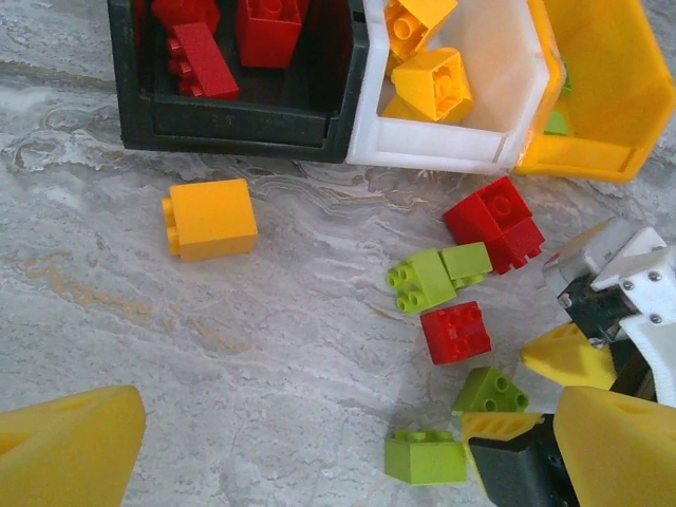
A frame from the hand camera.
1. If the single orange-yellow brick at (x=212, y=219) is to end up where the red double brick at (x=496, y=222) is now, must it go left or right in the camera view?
right
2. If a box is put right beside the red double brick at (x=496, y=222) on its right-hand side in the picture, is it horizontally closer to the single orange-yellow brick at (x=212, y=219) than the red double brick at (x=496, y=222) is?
no
